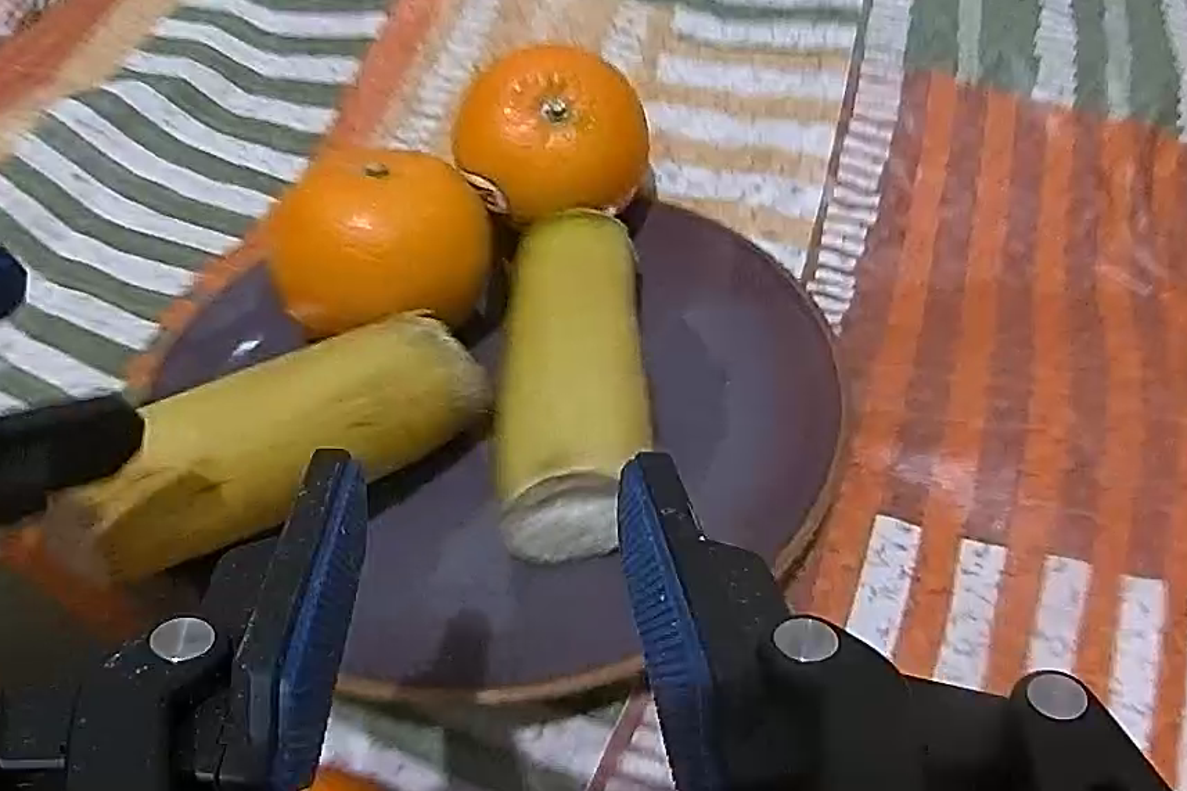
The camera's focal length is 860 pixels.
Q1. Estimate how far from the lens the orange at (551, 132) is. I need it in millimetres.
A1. It's roughly 252 mm from the lens.

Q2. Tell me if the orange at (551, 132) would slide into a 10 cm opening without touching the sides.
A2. Yes.

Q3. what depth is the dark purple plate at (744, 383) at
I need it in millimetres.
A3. Around 222 mm.

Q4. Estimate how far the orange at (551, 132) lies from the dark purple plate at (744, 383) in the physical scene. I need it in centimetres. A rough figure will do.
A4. About 9 cm, straight-line.

